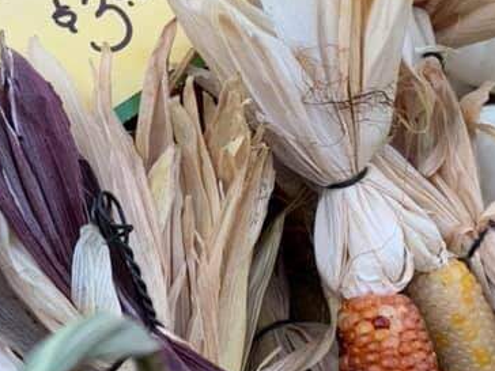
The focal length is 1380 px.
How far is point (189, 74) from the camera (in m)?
0.414
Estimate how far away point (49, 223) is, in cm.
36.0
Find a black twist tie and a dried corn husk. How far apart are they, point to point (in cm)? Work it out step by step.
Black twist tie: pixel (123, 249), depth ≈ 35.5 cm
Dried corn husk: pixel (324, 45), depth ≈ 37.5 cm
Difference across the image ≈ 7.6 cm
Depth difference = 37.5 - 35.5 = 2.0 cm
Straight-line distance = sqrt(difference across the image^2 + depth difference^2) = sqrt(7.6^2 + 2.0^2) = 7.9 cm
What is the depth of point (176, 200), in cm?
36.8
